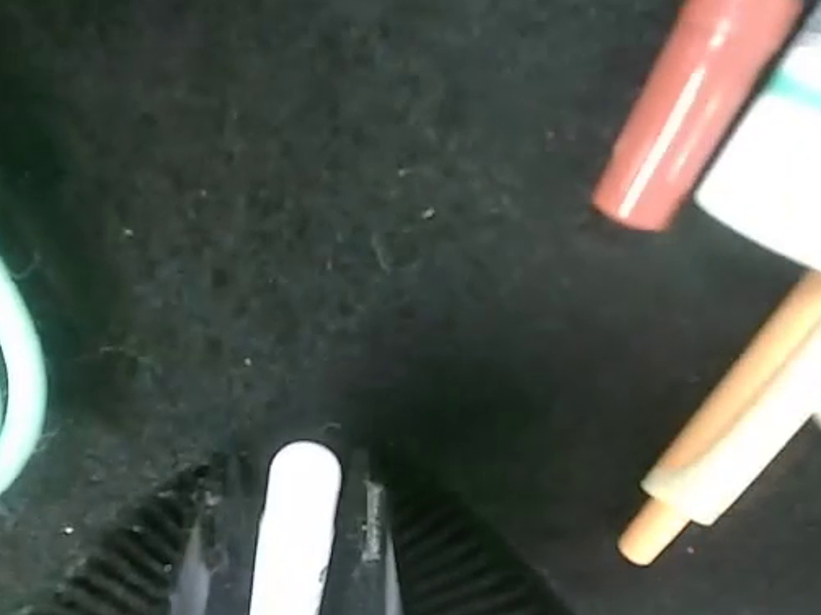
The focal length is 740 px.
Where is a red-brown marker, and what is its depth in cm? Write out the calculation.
Position in the image: (686, 118)
Endpoints: (648, 76), (731, 123)
Size in pixels = √((731 - 648)² + (123 - 76)²) = 95 px
Actual size ≈ 1.0 cm
Depth = focal length · actual size / size in pixels = 740 · 1.0 / 95 = 7.8 cm
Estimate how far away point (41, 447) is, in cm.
12.6
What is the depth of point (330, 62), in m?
0.089
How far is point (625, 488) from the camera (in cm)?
11.9
